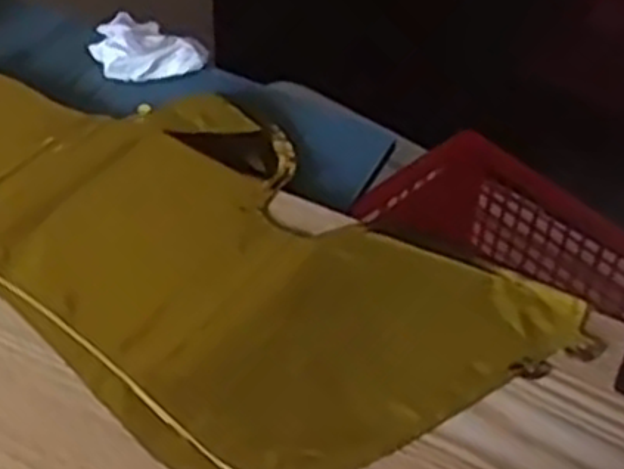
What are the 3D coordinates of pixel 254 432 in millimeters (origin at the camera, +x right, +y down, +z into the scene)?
(-27, 92, 479)

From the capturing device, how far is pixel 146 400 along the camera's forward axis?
1.606 feet

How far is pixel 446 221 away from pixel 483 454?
2.063 feet

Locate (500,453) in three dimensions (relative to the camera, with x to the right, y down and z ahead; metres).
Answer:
(0.086, 0.100, 0.483)

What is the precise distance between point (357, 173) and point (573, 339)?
0.164 metres

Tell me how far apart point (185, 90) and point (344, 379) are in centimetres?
25.3

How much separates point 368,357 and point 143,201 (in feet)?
0.501

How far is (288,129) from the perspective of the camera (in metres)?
0.649

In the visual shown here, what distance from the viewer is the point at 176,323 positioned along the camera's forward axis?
0.514 metres

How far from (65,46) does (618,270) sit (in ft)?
1.905

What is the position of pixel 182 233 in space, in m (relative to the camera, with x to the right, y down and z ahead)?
(-0.071, -0.001, 0.552)

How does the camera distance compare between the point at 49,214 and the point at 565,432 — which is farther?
the point at 49,214

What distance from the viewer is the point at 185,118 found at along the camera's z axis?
0.633 m

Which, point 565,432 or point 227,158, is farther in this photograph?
point 227,158

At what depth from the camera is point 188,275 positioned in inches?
20.96

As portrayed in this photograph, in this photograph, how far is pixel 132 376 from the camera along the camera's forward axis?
498 mm

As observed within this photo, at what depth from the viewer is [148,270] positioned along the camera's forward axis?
0.536 meters

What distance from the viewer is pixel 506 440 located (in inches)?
19.26

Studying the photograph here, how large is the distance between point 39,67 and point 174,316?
0.250 m

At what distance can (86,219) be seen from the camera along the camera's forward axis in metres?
0.551
